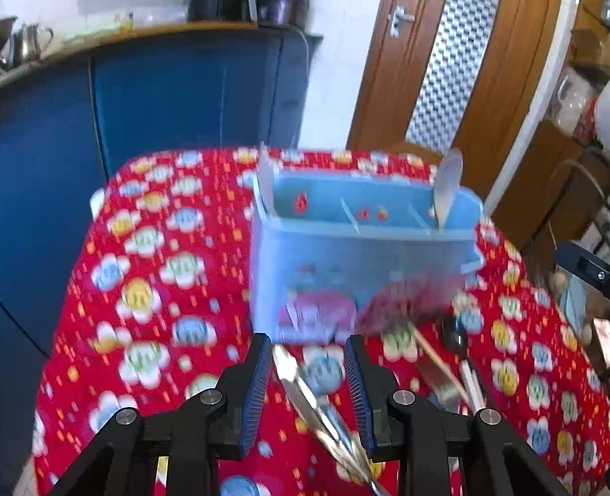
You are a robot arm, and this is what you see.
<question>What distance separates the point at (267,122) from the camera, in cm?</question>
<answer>The distance from the camera to the point at (267,122) is 122.2 centimeters.</answer>
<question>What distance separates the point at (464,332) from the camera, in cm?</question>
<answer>The distance from the camera to the point at (464,332) is 22.7 centimeters.</answer>
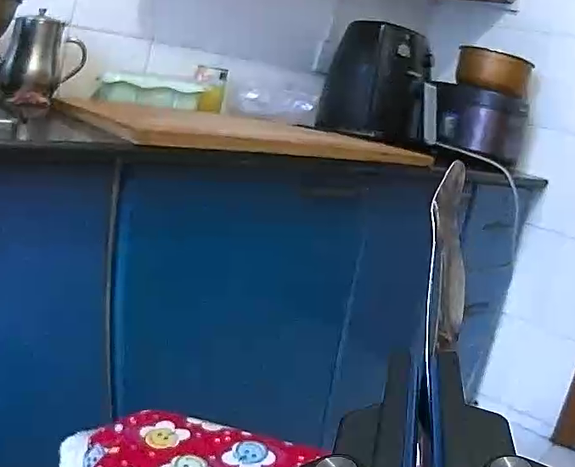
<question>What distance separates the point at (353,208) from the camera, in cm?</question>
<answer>The distance from the camera to the point at (353,208) is 88.8 centimeters.</answer>
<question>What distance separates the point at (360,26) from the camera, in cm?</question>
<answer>The distance from the camera to the point at (360,26) is 116.4 centimeters.</answer>
